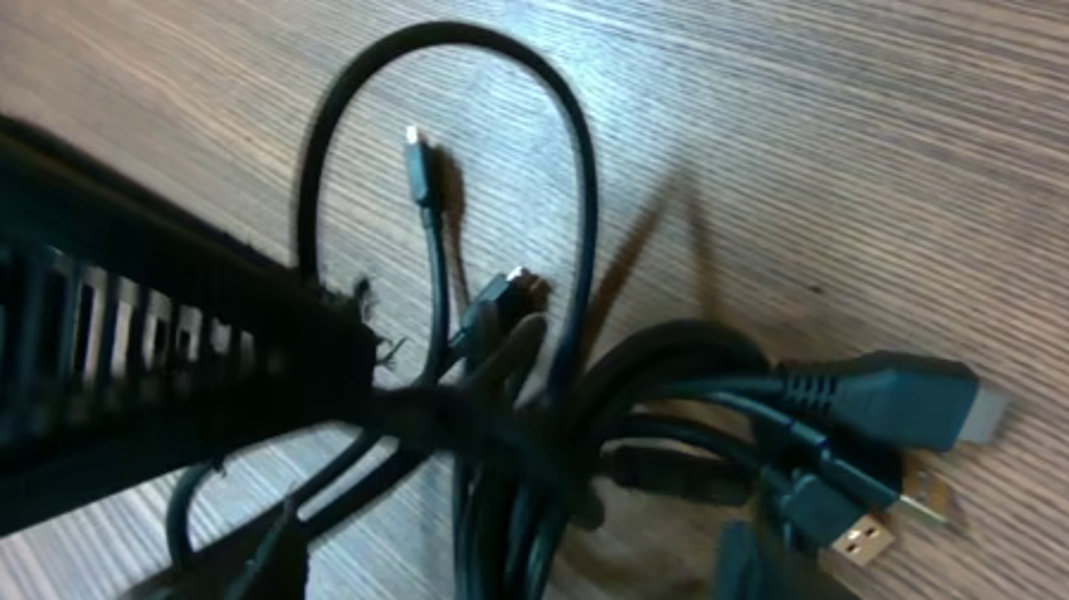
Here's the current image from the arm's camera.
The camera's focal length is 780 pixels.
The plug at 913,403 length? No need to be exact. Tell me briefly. It measures roughly 5 cm.
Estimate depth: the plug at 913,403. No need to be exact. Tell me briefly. 17 cm.
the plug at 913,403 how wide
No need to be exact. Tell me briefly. About 2 cm, judging by the image.
